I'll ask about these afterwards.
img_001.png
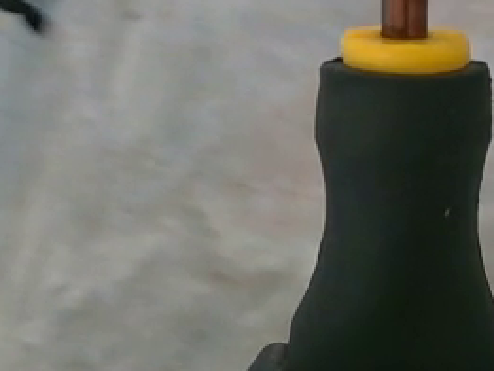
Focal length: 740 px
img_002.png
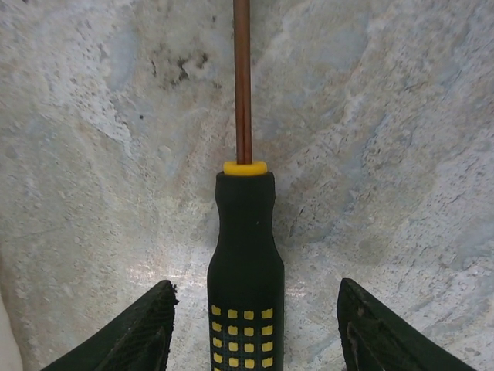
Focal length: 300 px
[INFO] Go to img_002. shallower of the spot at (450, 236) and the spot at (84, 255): The spot at (450, 236).
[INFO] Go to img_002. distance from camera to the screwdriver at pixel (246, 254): 9.1 centimetres.
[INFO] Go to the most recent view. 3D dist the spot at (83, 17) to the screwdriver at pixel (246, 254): 9.6 centimetres.
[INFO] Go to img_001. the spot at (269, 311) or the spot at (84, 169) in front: The spot at (269, 311).
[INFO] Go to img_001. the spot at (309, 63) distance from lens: 53.3 centimetres.
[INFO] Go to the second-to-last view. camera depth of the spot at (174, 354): 53.2 centimetres.
